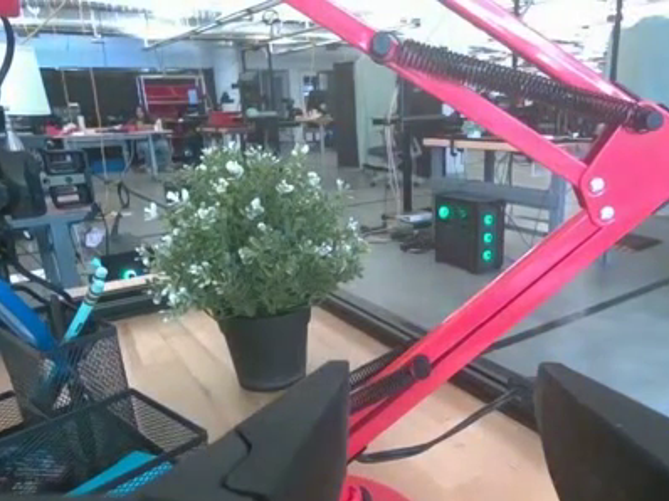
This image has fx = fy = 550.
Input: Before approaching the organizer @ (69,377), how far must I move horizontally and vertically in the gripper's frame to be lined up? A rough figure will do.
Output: The sideways and vertical offset from the gripper's axis to the organizer @ (69,377) is 25 cm left and 14 cm down.
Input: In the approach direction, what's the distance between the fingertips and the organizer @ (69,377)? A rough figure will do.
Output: Ignoring sideways offset, the organizer @ (69,377) is ahead of the fingertips along the tool axis by 26 cm.
